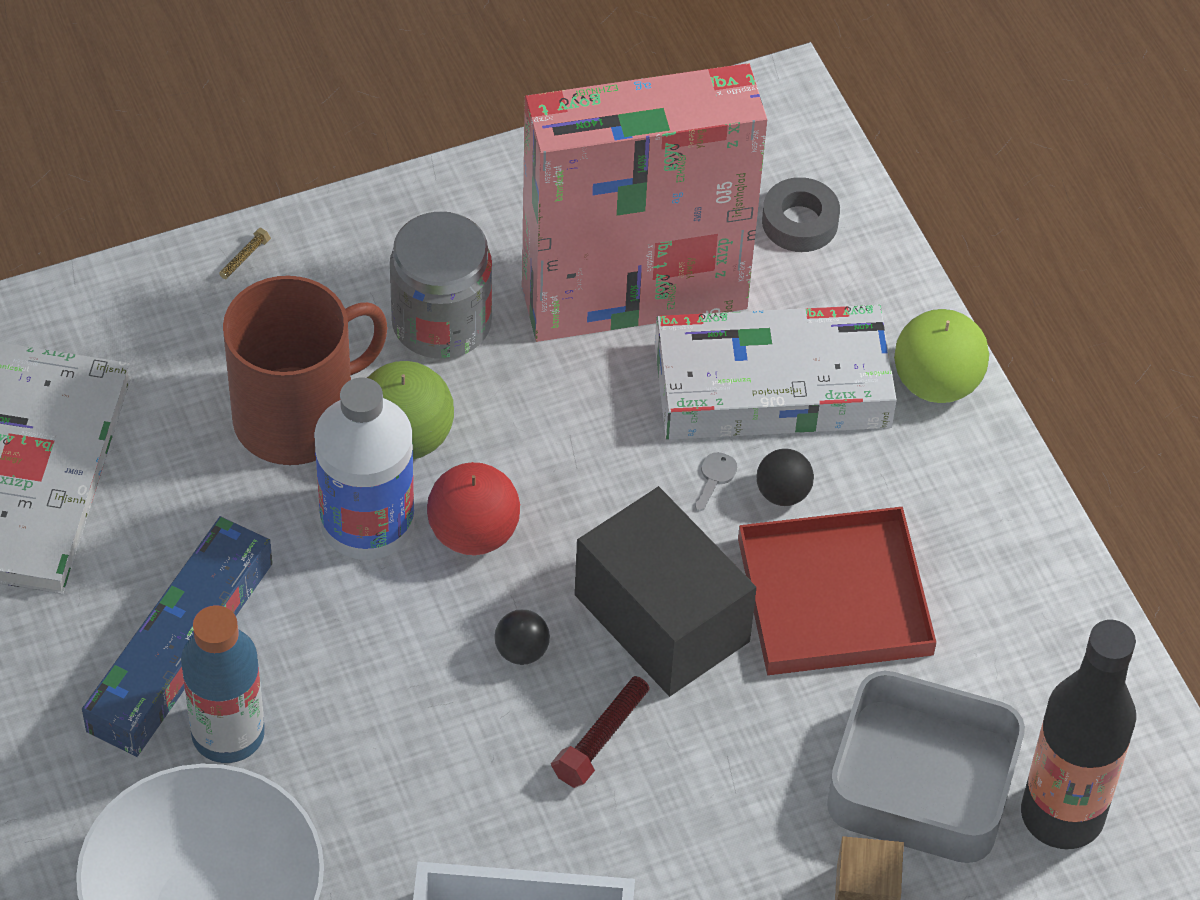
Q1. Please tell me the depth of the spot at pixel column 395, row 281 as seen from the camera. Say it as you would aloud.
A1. two hundred fifty-eight centimetres

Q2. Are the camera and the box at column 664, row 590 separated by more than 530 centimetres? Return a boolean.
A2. false

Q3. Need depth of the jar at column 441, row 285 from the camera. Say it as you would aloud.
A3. two hundred fifty-five centimetres

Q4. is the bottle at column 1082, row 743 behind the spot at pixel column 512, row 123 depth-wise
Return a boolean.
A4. false

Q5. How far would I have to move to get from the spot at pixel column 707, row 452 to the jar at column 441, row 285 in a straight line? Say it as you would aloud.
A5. twenty-four centimetres

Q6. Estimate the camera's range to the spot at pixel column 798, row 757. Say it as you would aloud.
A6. two hundred forty-four centimetres

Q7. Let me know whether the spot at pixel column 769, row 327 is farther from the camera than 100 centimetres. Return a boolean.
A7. true

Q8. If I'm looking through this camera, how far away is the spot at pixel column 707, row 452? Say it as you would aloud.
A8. two hundred fifty-nine centimetres

